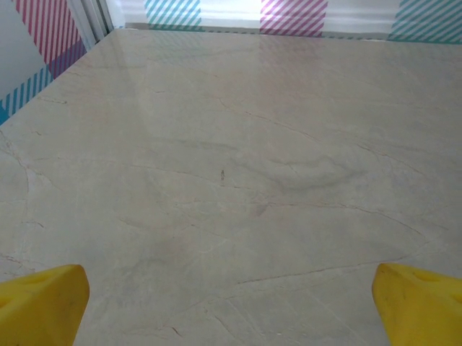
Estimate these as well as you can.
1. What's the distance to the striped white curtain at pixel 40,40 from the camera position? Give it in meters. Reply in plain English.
It's 0.364 metres away.
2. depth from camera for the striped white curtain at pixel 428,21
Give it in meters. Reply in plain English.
Its depth is about 0.358 metres.
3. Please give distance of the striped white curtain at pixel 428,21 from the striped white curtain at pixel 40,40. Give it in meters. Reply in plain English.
That's roughly 0.500 metres.
